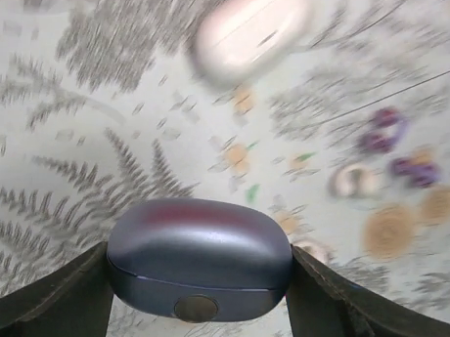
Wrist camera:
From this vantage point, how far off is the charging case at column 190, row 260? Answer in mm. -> The camera is 116 mm from the charging case at column 190, row 260.
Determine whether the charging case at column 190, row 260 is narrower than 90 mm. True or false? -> True.
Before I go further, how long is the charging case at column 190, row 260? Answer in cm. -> 5.9 cm or so.
